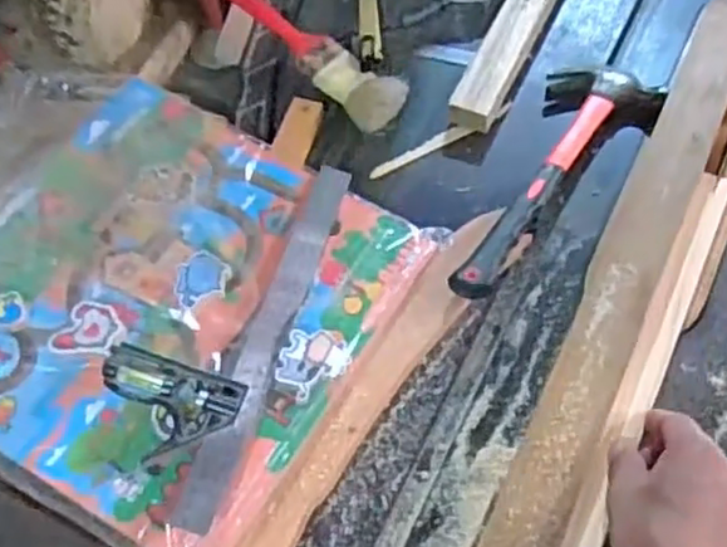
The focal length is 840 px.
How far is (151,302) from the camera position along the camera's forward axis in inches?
24.83

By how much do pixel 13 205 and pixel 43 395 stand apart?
165 millimetres

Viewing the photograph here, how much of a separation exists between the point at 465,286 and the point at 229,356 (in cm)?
17.6

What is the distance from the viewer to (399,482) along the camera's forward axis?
58.8cm

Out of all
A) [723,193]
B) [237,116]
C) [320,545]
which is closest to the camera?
[320,545]

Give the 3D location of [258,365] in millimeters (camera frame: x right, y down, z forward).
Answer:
(-72, 64, 598)

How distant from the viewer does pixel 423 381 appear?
621mm

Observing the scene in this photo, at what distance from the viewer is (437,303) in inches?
24.91

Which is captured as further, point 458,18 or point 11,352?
point 458,18

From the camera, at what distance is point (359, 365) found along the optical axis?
60.9 centimetres

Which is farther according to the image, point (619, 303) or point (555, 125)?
point (555, 125)

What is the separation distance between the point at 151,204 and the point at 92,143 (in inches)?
3.01

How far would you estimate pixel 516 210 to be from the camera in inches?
25.41

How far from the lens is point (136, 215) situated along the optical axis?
2.161ft

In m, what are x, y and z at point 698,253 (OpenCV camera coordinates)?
(0.262, -0.016, 0.637)

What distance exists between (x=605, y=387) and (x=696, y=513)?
0.377 feet

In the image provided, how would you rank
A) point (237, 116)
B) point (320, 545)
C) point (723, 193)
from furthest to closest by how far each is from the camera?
point (237, 116), point (723, 193), point (320, 545)

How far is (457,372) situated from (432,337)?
0.032 meters

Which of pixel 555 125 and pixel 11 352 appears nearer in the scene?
pixel 11 352

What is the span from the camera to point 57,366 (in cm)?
60.4

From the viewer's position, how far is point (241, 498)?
0.565 m

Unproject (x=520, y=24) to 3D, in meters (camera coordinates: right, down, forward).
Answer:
(0.145, -0.227, 0.769)

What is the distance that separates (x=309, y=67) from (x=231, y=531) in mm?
398
